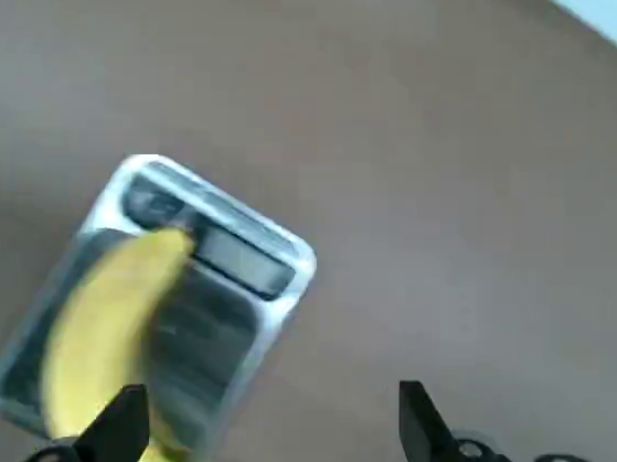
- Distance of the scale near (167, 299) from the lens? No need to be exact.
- 29 centimetres
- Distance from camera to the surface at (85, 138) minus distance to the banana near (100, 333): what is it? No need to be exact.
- 5 centimetres
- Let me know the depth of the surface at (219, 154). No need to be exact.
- 32 centimetres
